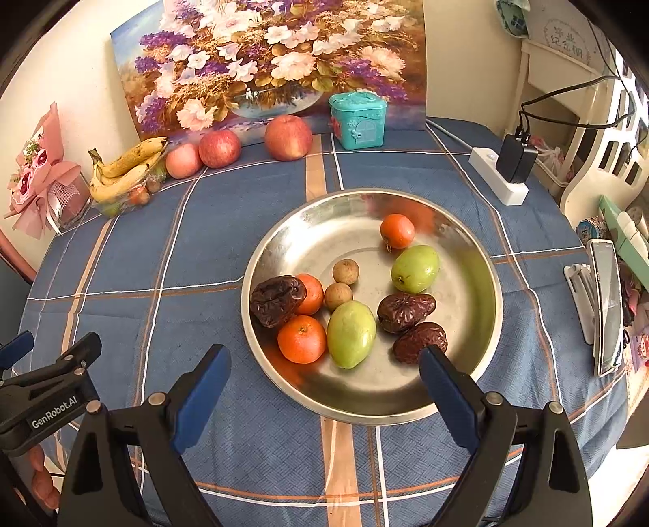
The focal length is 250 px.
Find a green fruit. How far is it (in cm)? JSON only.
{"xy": [352, 326], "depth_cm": 18.2}
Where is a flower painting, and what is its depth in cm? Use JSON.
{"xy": [224, 84], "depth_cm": 32.0}
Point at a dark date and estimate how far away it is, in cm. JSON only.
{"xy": [276, 299], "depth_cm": 18.3}
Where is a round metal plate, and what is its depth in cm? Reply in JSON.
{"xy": [339, 226], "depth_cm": 27.4}
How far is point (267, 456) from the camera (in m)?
0.162
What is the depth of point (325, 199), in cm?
26.1
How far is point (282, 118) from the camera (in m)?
0.328
